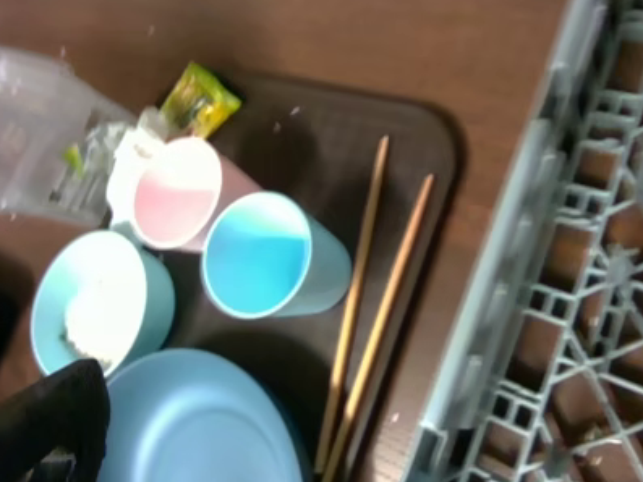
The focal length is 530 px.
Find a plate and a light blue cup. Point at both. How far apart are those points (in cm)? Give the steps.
Plate: at (200, 437), depth ~ 38.1 cm
Light blue cup: at (276, 259), depth ~ 36.6 cm
Gap in the image plane ~ 14.4 cm
Depth gap = 38.1 - 36.6 = 1.5 cm
Distance = sqrt(gap in the image plane**2 + depth gap**2) = sqrt(14.4**2 + 1.5**2) = 14.5 cm
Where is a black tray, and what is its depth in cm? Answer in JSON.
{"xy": [300, 138], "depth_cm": 42.4}
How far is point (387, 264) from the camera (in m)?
0.37
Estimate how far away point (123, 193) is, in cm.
43.3
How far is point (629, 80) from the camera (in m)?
0.34
